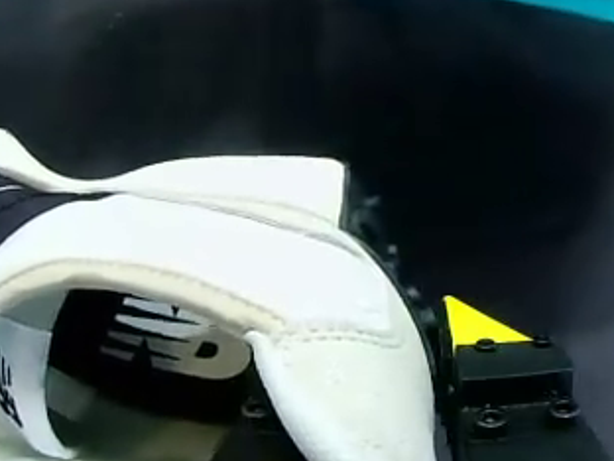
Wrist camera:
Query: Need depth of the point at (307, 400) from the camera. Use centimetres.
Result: 7.1 cm
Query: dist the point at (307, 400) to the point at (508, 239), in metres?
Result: 0.314 m
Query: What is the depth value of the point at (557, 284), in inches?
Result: 13.1 in
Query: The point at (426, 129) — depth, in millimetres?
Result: 329 mm
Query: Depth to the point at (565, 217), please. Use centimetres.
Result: 33.4 cm
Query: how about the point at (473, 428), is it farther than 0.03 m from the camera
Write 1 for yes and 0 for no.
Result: 1
